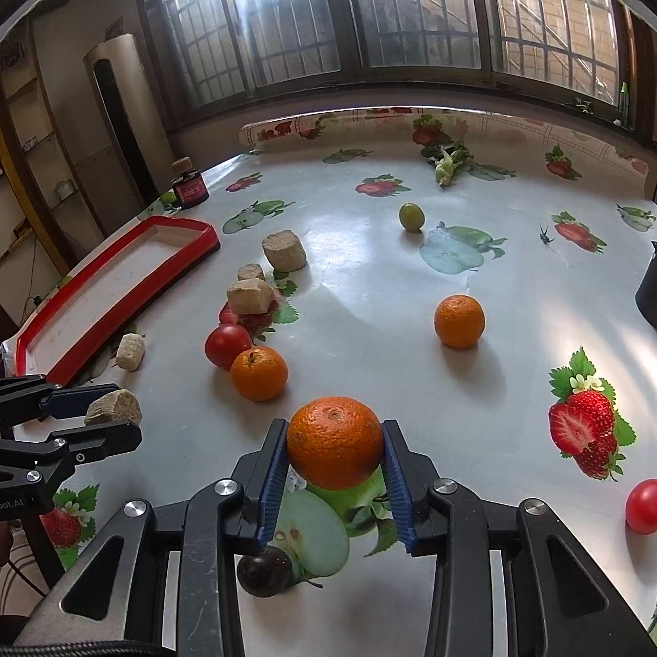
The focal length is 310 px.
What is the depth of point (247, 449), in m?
0.175
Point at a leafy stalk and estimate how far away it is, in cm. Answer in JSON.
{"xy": [446, 162], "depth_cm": 36.0}
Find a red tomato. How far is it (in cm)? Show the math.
Position in the image: (227, 345)
Endpoints: (210, 361), (243, 327)
Apparent size = sqrt((243 - 210)^2 + (361 - 327)^2) = 47 px
True size: about 3.3 cm
Depth = focal length * true size / apparent size = 310 * 3.3 / 47 = 21.8 cm
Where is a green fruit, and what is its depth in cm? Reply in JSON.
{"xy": [412, 216], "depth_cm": 27.8}
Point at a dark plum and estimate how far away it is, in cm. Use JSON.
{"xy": [265, 571], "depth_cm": 11.0}
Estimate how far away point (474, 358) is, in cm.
18.9
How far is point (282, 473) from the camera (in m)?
0.099
